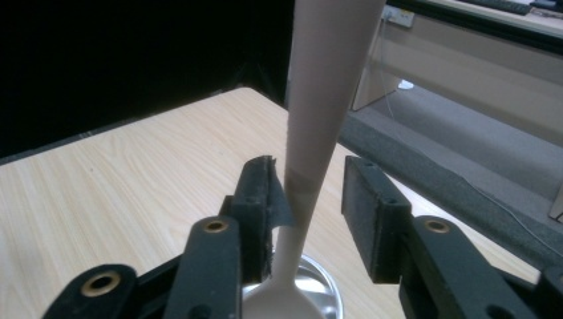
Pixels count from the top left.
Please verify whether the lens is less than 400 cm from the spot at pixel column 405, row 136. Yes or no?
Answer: Yes
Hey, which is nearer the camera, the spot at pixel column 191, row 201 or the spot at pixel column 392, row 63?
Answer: The spot at pixel column 191, row 201 is nearer.
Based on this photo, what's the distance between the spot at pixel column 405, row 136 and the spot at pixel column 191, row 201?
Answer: I'd say 187.9 cm.
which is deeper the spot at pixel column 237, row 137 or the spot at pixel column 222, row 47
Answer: The more distant is the spot at pixel column 222, row 47.
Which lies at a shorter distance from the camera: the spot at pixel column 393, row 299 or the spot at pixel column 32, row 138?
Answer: The spot at pixel column 393, row 299 is nearer the lens.
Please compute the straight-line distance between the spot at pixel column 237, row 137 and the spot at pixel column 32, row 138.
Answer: Around 46.4 cm, point to point.
